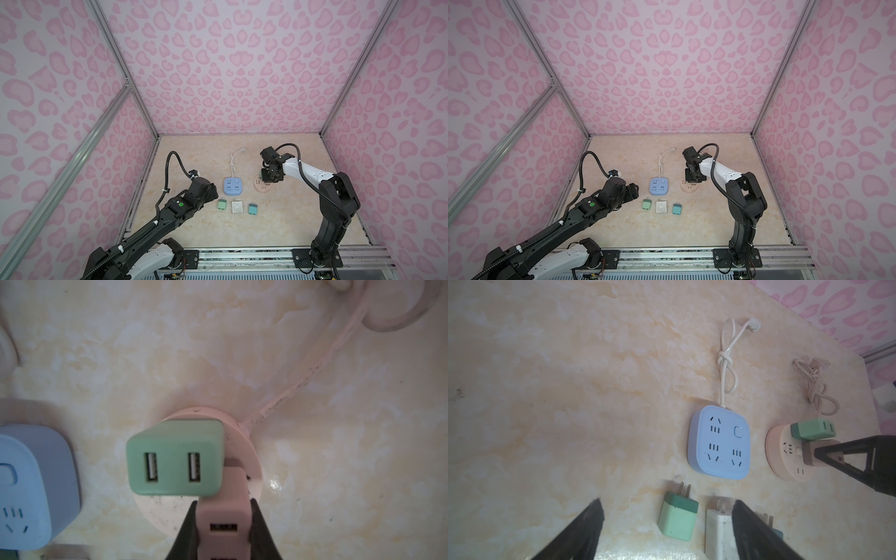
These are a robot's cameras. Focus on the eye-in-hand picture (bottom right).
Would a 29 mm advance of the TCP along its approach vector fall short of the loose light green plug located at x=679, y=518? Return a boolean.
true

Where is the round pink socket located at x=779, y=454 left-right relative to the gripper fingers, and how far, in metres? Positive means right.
+0.203

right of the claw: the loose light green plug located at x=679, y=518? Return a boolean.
true

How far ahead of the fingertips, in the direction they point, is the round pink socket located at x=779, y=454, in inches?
6.1

